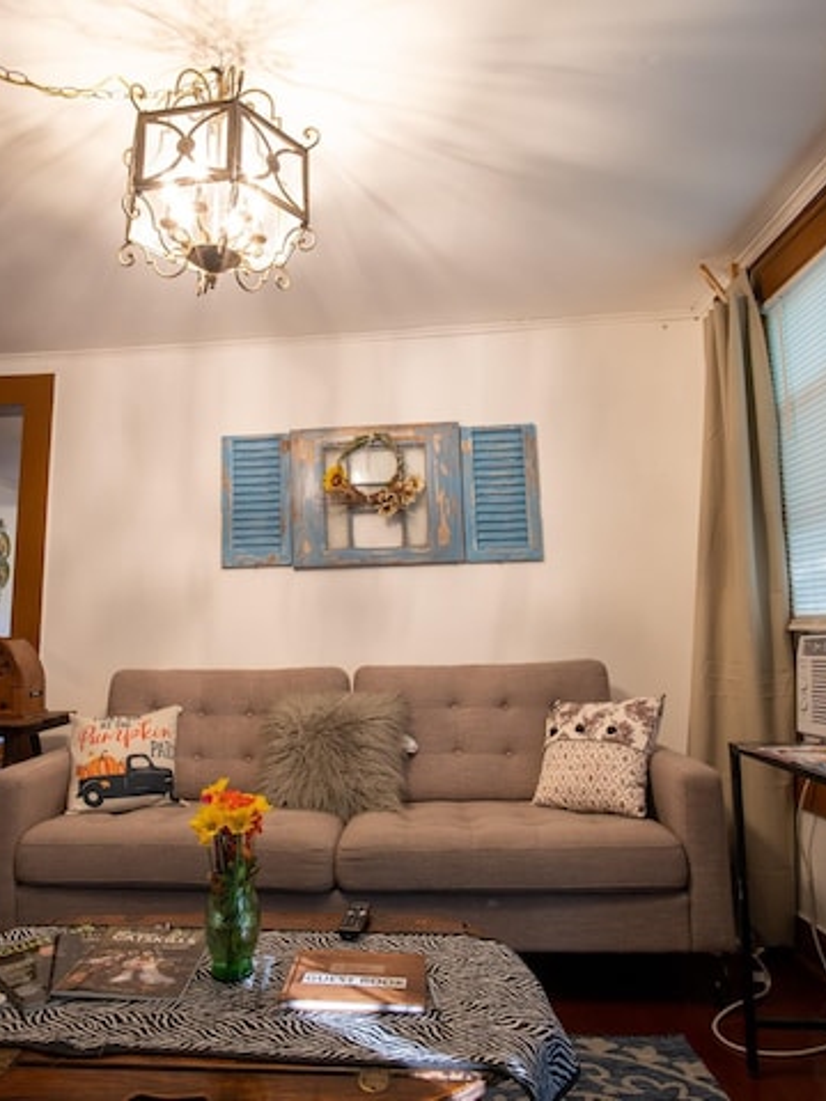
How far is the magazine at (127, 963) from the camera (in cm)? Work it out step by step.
Edge pixels: (52, 963), (200, 963)
Real size ≈ 27.9 cm
Size in the image = 200 - 52 = 148 px
Focal length ≈ 690 px
Distance from the camera = focal length × real size / size in the image = 690 × 27.9 / 148 = 130.1 cm
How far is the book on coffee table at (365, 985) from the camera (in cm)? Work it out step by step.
Edge pixels: (284, 982), (428, 981)
Real size ≈ 25.1 cm
Size in the image = √((428 - 284)² + (982 - 981)²) = 144 px
Distance from the camera = focal length × real size / size in the image = 690 × 25.1 / 144 = 120.3 cm
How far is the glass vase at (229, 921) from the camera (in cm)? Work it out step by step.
Edge pixels: (232, 861), (232, 983)
Real size ≈ 22.0 cm
Size in the image = 983 - 861 = 122 px
Distance from the camera = focal length × real size / size in the image = 690 × 22.0 / 122 = 124.4 cm
